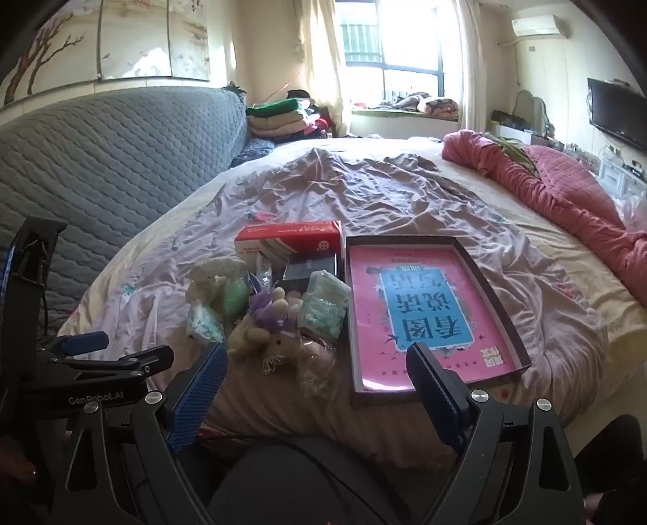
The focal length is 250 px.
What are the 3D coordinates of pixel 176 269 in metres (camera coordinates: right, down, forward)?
(-0.307, -0.015, 0.480)

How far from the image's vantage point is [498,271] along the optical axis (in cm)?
36.4

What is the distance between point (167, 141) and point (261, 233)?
2.750ft

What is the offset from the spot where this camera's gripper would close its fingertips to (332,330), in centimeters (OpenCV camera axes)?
(1.4, 2.7, 15.8)

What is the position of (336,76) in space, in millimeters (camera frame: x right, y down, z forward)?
(188, -2120, 2014)

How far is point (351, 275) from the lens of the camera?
0.415 metres

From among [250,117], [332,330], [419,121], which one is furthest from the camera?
[419,121]

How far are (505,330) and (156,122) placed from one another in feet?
4.136

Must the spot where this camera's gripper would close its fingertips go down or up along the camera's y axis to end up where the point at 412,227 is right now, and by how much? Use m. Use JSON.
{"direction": "up", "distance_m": 0.144}

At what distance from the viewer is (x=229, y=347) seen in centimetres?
28.2

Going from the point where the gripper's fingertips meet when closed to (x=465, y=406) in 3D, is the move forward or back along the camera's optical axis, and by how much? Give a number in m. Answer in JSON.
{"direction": "back", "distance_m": 0.066}

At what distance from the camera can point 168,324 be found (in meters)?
0.349

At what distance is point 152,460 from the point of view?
41mm

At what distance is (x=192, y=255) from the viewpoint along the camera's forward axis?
0.520 meters

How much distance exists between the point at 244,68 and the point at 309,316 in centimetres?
305.9

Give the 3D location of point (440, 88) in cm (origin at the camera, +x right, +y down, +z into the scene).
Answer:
(181.5, -279.8, 259.1)

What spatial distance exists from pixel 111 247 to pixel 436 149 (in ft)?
5.847

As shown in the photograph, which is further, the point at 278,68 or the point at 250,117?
the point at 278,68

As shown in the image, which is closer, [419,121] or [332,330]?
[332,330]

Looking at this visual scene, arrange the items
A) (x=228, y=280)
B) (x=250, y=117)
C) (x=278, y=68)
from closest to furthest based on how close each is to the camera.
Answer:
(x=228, y=280) < (x=250, y=117) < (x=278, y=68)

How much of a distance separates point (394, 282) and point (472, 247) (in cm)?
23.3

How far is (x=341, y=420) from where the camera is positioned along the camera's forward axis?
242 mm

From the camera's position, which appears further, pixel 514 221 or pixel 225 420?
pixel 514 221

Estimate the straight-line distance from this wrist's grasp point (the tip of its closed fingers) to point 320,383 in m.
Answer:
0.139

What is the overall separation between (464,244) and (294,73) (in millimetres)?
2846

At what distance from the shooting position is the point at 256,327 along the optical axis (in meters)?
0.281

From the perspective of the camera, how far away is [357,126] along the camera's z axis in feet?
8.552
